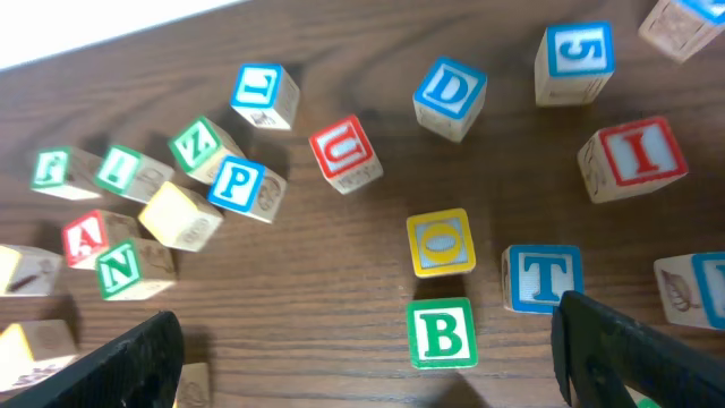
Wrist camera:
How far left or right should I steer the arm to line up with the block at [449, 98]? right: 4.7 centimetres
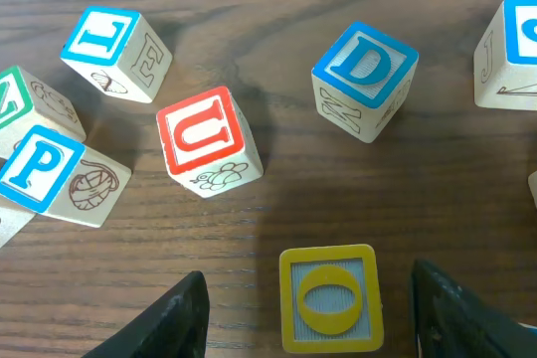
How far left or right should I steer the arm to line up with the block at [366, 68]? right: 2.4 centimetres
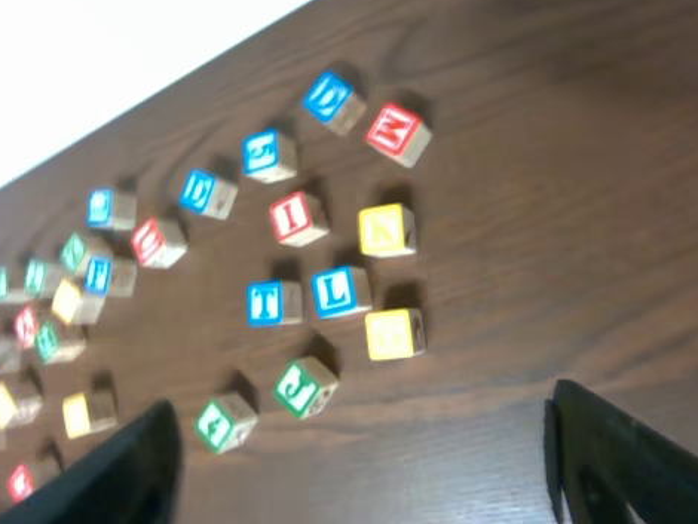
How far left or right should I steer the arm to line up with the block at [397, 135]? right: 2.9 centimetres
